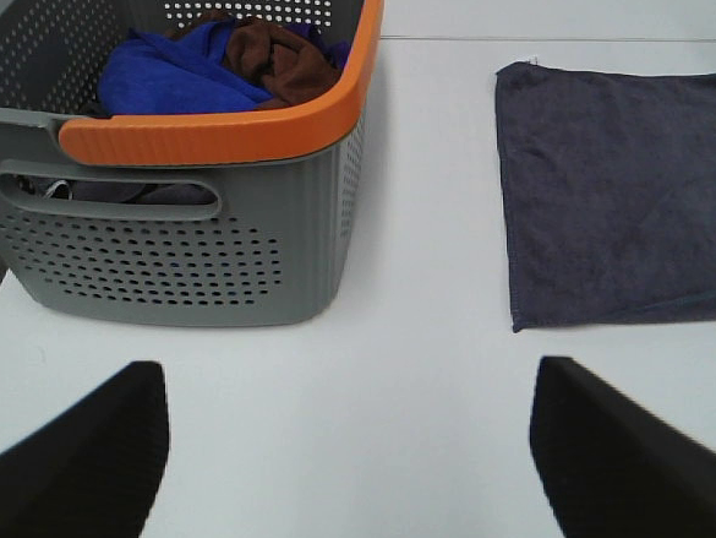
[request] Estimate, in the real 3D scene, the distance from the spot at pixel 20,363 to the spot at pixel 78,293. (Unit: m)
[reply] 0.065 m.
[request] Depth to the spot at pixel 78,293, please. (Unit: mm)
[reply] 406 mm.
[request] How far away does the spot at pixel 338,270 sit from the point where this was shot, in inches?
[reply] 17.2 in.
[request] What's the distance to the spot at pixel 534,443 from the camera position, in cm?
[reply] 12.3 cm.
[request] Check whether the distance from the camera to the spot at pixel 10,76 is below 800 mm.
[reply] Yes.
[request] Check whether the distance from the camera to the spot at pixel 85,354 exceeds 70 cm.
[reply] No.
